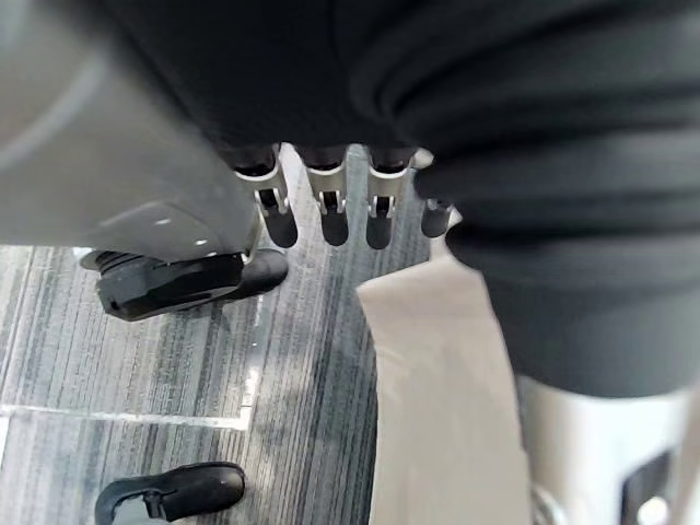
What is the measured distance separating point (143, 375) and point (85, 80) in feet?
1.742

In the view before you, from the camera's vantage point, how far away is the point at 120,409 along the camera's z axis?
500 mm

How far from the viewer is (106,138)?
0.114m

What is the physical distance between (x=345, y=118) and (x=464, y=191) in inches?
1.35

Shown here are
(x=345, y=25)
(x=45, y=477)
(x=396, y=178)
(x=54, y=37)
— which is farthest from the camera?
(x=45, y=477)

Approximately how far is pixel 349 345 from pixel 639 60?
536mm

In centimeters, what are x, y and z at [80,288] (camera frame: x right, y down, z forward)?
(-42.1, 2.3, 50.1)

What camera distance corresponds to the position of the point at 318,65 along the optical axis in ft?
0.208

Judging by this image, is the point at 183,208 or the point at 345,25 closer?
the point at 345,25

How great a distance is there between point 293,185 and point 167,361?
34.1 centimetres

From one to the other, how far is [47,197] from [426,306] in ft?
0.735

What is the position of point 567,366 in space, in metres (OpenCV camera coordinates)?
(0.040, 0.018, 0.064)

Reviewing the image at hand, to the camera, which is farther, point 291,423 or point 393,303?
point 291,423

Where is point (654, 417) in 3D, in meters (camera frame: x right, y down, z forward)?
(0.055, 0.027, 0.061)

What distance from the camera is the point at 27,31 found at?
72mm

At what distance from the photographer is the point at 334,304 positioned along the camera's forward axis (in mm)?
556

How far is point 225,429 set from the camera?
0.521 m

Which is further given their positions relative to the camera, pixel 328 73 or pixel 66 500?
pixel 66 500

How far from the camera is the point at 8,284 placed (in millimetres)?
485

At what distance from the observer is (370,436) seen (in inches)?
21.69

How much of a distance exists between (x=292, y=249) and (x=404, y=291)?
1.050 feet

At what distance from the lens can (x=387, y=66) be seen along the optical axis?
5.8cm

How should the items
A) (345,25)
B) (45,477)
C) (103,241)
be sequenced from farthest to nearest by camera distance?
(45,477) > (103,241) > (345,25)
